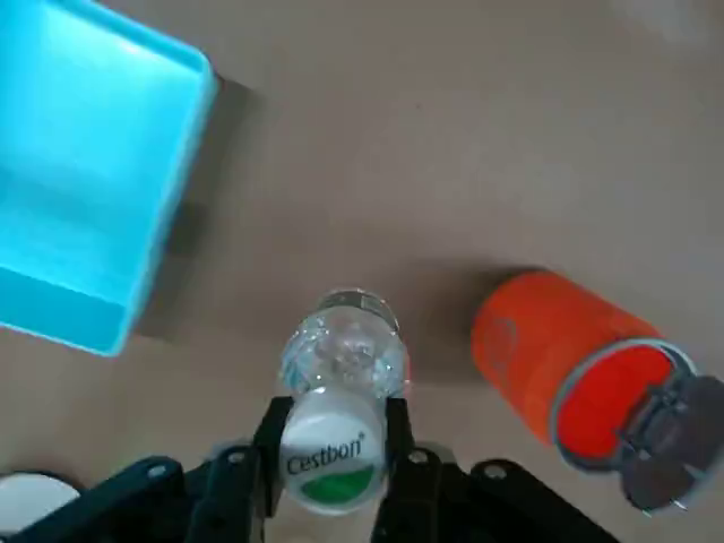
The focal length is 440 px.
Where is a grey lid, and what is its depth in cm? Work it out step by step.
Position in the image: (672, 438)
Edge pixels: (671, 381), (671, 503)
Size in pixels = 503 - 381 = 122 px
True size ≈ 11.2 cm
Depth = focal length * true size / size in pixels = 440 * 11.2 / 122 = 40.4 cm
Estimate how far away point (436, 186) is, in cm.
55.5
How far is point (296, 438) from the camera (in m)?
0.122
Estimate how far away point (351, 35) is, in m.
0.486
